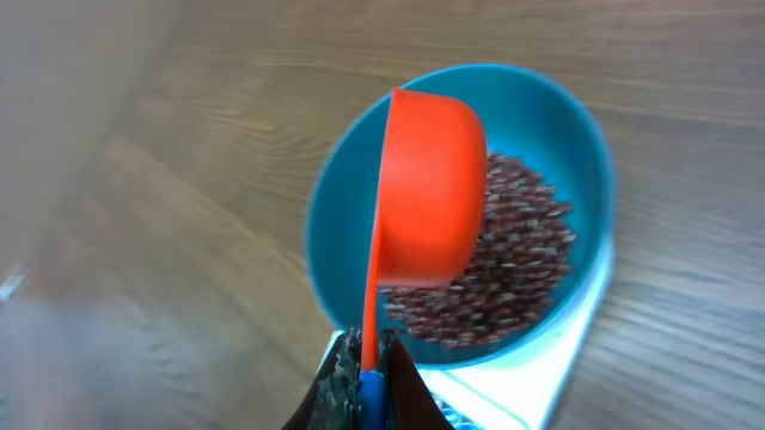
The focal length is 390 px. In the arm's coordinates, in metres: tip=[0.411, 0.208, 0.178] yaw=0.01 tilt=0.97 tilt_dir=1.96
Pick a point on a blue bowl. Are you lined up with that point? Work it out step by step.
Blue bowl: at (540, 127)
Spot straight below the gripper: (513, 380)
Offset right in the picture ≈ 0.042 m
Offset up in the picture ≈ 0.132 m
Picture right, in the arm's axes = (cos(yaw), sin(yaw)) = (cos(0.01), sin(0.01)) = (1.000, 0.010)
Picture up, in the arm's axes = (-sin(yaw), cos(yaw)) = (-0.010, 1.000)
Move = offset right × picture right + offset up × picture up = 0.042 × (1.000, 0.010) + 0.132 × (-0.010, 1.000) = (0.041, 0.132) m
Target = tip + move = (0.411, 0.208) + (0.041, 0.132) = (0.452, 0.340) m
Length of the move = √(0.041² + 0.132²) = 0.138 m
Lined up (within 0.02 m)? 0.138 ≥ 0.02, so no
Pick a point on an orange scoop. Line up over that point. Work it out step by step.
Orange scoop: at (432, 186)
Spot straight below the gripper: (513, 380)
Offset right in the picture ≈ 0.021 m (measured in the arm's xy plane; from this camera angle, the point appears left of the landing spot)
Offset up in the picture ≈ 0.034 m
Picture right, in the arm's axes = (cos(yaw), sin(yaw)) = (cos(0.01), sin(0.01)) = (1.000, 0.010)
Picture up, in the arm's axes = (-sin(yaw), cos(yaw)) = (-0.010, 1.000)
Move = offset right × picture right + offset up × picture up = 0.021 × (1.000, 0.010) + 0.034 × (-0.010, 1.000) = (0.021, 0.034) m
Target = tip + move = (0.411, 0.208) + (0.021, 0.034) = (0.432, 0.242) m
Length of the move = √(0.021² + 0.034²) = 0.040 m
Lined up before the move (within 0.02 m)? 0.040 ≥ 0.02, so no
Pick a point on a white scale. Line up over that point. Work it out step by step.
White scale: at (473, 388)
Spot straight below the gripper: (513, 380)
Offset right in the picture ≈ -0.025 m
Offset up in the picture ≈ -0.005 m
Picture right, in the arm's axes = (cos(yaw), sin(yaw)) = (cos(0.01), sin(0.01)) = (1.000, 0.010)
Picture up, in the arm's axes = (-sin(yaw), cos(yaw)) = (-0.010, 1.000)
Move = offset right × picture right + offset up × picture up = -0.025 × (1.000, 0.010) + (-0.005) × (-0.010, 1.000) = (-0.025, -0.005) m
Target = tip + move = (0.411, 0.208) + (-0.025, -0.005) = (0.386, 0.203) m
Length of the move = √((-0.025)² + (-0.005)²) = 0.025 m
Lined up before the move (within 0.02 m)? 0.025 ≥ 0.02, so no
